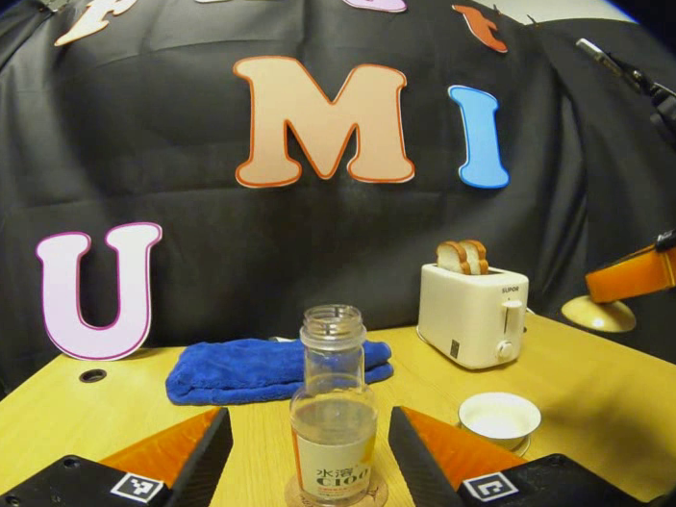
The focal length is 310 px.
Which would the camera see as farther away: point (x=177, y=300) or the folded blue towel near (x=273, y=367)?
I think point (x=177, y=300).
How far apart are the white teacup near (x=499, y=418) and the white toaster near (x=473, y=315) in real space, point to point, in inches?
Best guess: 7.7 inches.
From where this photo was taken, how far away is the white teacup near (x=499, y=418), in inches?
That's 9.1 inches.
